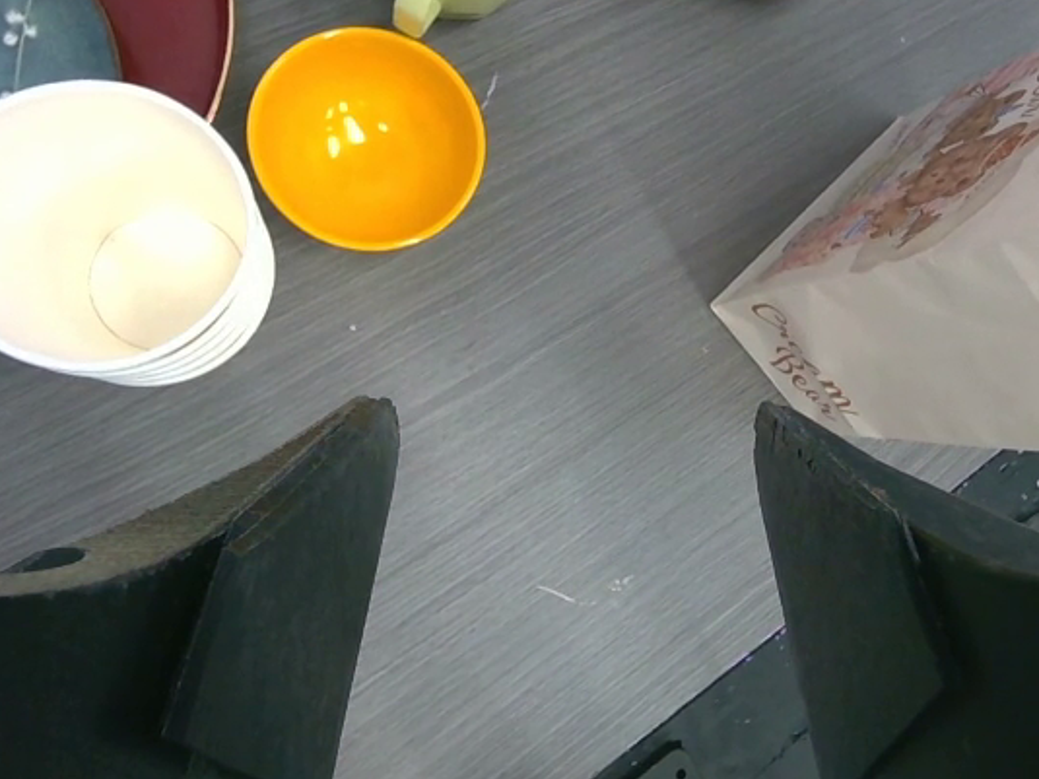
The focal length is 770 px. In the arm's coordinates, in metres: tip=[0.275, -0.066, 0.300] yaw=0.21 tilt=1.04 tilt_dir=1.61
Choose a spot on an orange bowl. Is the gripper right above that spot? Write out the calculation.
Orange bowl: pixel (366, 127)
Spot straight below the gripper: (432, 423)
Offset right in the image ≈ -0.041 m
Offset up in the image ≈ 0.156 m
Image right, in the arm's axes = (cos(yaw), sin(yaw)) = (cos(0.21), sin(0.21)) = (0.978, 0.208)
Image up, in the arm's axes = (-sin(yaw), cos(yaw)) = (-0.208, 0.978)
Move = offset right × image right + offset up × image up = -0.041 × (0.978, 0.208) + 0.156 × (-0.208, 0.978) = (-0.073, 0.144) m
New position = tip + move = (0.275, -0.066) + (-0.073, 0.144) = (0.202, 0.078) m
Distance to move = √((-0.073)² + 0.144²) = 0.161 m
Lined up (within 0.02 m)? 0.161 ≥ 0.02, so no
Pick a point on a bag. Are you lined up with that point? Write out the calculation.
Bag: pixel (948, 298)
Spot straight below the gripper: (432, 423)
Offset right in the image ≈ 0.190 m
Offset up in the image ≈ 0.049 m
Image right, in the arm's axes = (cos(yaw), sin(yaw)) = (cos(0.21), sin(0.21)) = (0.978, 0.208)
Image up, in the arm's axes = (-sin(yaw), cos(yaw)) = (-0.208, 0.978)
Move = offset right × image right + offset up × image up = 0.190 × (0.978, 0.208) + 0.049 × (-0.208, 0.978) = (0.176, 0.087) m
New position = tip + move = (0.275, -0.066) + (0.176, 0.087) = (0.451, 0.021) m
Distance to move = √(0.176² + 0.087²) = 0.196 m
Lined up (within 0.02 m)? 0.196 ≥ 0.02, so no
